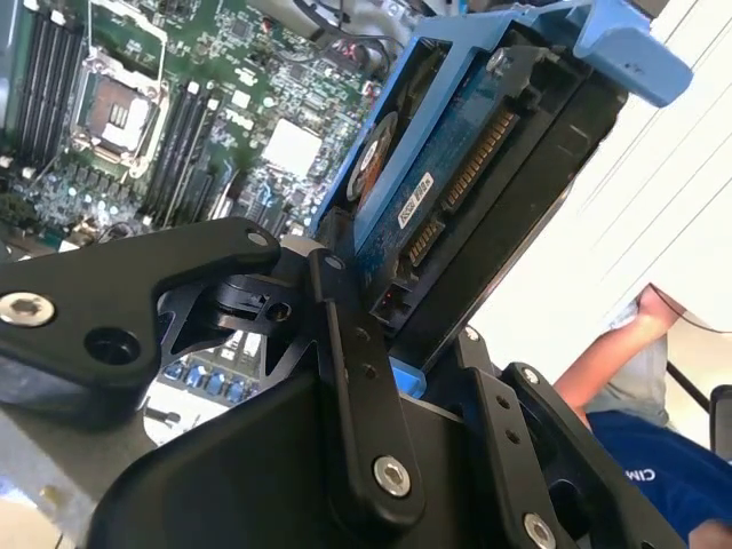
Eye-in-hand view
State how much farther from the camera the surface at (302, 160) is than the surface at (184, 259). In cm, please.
36.8 centimetres.
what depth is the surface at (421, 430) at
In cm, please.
8.8 centimetres.
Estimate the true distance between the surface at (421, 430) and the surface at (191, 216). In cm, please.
45.2 centimetres.
